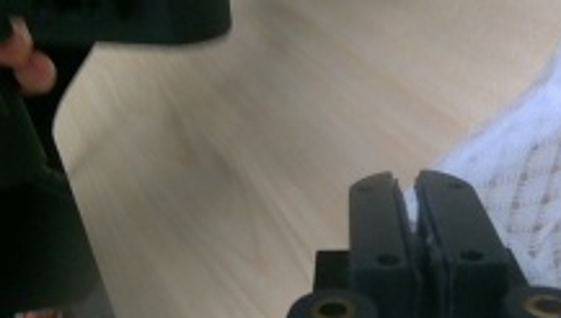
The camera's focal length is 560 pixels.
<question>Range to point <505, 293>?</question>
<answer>It's 7.1 centimetres away.</answer>
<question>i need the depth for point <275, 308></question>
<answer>Roughly 18.5 centimetres.</answer>
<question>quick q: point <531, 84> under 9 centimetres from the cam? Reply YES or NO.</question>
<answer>NO</answer>
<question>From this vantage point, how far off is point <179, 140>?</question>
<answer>That's 27.6 centimetres.</answer>
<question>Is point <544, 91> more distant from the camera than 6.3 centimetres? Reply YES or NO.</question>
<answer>YES</answer>
